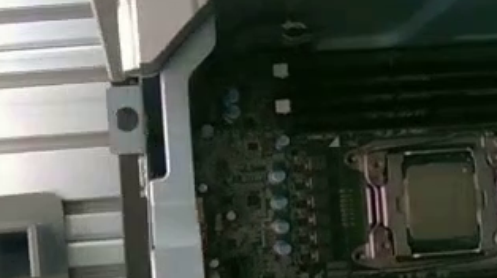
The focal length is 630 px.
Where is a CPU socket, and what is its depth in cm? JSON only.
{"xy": [439, 191], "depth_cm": 35.5}
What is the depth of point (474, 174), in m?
0.357
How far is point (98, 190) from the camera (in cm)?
37.6
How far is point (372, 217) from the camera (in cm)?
35.6
